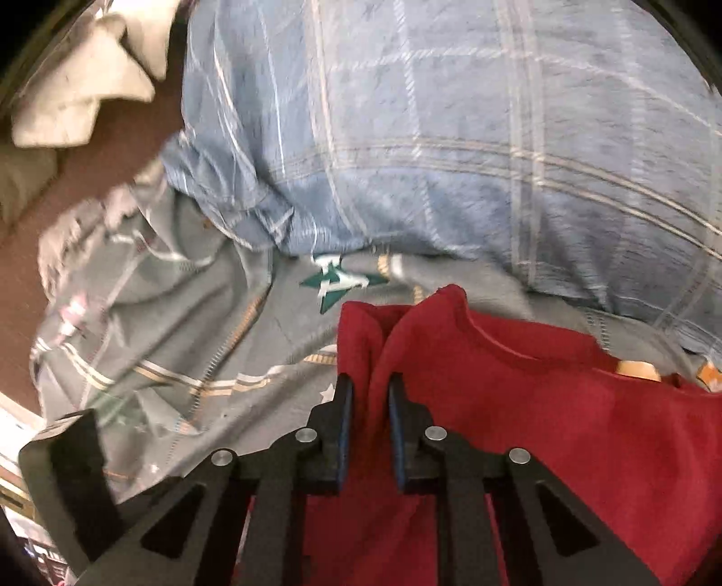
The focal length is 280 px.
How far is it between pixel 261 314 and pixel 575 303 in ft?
0.982

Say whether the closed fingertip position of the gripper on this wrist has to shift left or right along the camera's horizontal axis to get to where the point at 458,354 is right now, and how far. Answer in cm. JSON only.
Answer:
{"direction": "right", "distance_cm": 5.0}

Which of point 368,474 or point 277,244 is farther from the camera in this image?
point 277,244

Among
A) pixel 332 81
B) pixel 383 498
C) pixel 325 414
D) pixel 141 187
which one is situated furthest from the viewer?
pixel 141 187

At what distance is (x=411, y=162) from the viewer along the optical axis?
0.175 m

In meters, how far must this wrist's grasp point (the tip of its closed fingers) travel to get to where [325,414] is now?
0.038

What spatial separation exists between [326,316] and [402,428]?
167mm

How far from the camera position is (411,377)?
0.433ft

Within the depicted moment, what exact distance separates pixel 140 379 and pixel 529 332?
0.361m

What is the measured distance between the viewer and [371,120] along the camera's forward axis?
169mm

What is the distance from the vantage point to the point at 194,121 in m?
0.265

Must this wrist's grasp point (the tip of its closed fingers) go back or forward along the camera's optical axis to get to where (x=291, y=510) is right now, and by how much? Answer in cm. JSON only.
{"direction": "back", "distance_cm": 7.7}

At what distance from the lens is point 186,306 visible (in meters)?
0.256

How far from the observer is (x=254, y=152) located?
0.803 feet

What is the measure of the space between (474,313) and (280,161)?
0.231 m

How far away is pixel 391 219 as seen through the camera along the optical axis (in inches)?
8.33

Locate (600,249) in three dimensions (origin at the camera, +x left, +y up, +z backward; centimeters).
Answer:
(-15.6, 3.9, -13.3)

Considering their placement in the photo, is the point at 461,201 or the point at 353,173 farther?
the point at 353,173

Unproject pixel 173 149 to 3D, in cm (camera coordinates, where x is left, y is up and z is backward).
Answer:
(28.1, 23.1, -28.0)

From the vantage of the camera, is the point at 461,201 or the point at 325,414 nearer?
the point at 325,414

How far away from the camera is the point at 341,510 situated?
4.53 inches

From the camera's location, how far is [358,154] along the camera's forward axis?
189mm

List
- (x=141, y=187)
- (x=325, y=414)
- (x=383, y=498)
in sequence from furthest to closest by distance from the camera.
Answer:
(x=141, y=187) → (x=383, y=498) → (x=325, y=414)

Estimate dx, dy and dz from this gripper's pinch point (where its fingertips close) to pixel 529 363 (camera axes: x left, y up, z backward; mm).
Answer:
(-95, 4, -12)

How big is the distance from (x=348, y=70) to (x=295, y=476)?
0.242 m

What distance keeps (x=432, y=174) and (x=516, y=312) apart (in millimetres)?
111

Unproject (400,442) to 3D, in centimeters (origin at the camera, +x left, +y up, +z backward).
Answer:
(-1.1, -4.4, -8.2)
